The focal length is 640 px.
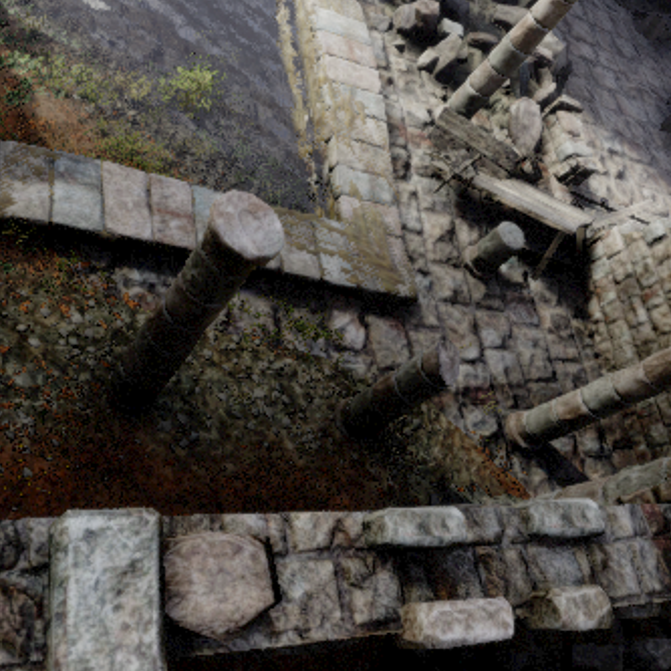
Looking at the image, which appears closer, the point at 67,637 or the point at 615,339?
the point at 67,637

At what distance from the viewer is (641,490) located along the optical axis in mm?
6283

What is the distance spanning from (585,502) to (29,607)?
3.67 metres

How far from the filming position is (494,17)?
16.1 m

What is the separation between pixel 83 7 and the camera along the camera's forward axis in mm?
11320

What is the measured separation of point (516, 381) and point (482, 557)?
27.7 feet

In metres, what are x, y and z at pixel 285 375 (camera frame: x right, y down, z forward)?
(-0.78, 0.64, 9.50)

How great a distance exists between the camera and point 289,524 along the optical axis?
11.5 ft

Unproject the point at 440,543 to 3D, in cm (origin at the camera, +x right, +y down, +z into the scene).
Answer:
(59, 122, 370)

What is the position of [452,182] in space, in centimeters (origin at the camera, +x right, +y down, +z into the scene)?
(223, -294, 1385)

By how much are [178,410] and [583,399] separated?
243 inches

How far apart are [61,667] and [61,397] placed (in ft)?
17.8

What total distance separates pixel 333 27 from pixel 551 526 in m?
11.8

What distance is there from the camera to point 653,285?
13.1 meters

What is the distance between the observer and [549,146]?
52.5ft

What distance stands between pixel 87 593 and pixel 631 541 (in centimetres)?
393

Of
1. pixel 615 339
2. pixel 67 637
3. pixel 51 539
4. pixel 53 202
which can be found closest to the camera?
pixel 67 637

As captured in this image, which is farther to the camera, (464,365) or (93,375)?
(464,365)

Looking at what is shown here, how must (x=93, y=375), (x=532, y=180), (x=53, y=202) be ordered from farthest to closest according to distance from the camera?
1. (x=532, y=180)
2. (x=53, y=202)
3. (x=93, y=375)

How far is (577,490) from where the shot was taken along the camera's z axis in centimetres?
727

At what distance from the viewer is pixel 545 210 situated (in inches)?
528

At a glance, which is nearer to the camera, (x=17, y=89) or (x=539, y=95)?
(x=17, y=89)

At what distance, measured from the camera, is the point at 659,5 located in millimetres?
23981
